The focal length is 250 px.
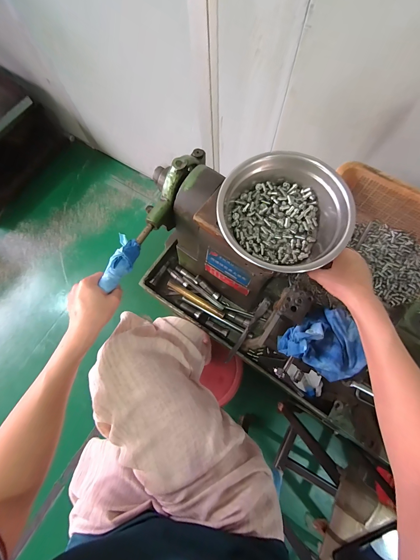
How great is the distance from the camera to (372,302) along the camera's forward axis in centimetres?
31.9

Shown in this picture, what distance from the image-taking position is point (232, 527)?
33.9 cm

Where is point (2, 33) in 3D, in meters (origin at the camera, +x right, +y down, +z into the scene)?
(-0.986, -1.173, 1.187)

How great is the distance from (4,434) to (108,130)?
1679mm

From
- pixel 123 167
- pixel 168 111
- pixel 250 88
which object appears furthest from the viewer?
pixel 123 167

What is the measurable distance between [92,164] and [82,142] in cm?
18.6

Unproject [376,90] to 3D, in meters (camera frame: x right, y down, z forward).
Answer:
(0.363, -0.413, 0.545)

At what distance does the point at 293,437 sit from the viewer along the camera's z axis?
3.210 ft

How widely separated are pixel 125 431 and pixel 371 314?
374 millimetres

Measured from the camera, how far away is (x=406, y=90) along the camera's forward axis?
515 millimetres

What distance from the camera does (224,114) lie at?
0.82 m

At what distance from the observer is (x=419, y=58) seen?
18.50 inches

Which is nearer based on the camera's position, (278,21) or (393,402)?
(393,402)

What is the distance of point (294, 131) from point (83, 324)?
0.73 m

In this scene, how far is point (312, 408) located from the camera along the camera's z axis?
541 mm

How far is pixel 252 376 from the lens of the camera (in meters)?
1.30

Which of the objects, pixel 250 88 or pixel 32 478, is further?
pixel 250 88

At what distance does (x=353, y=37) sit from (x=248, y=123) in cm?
34.1

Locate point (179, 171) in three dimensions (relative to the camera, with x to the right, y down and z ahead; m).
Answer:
(-0.051, -0.184, 0.423)

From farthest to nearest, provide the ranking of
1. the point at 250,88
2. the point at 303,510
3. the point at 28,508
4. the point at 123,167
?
the point at 123,167, the point at 303,510, the point at 250,88, the point at 28,508

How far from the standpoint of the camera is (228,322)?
2.044 ft

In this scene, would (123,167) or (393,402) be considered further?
(123,167)

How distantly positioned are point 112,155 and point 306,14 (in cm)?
147.4
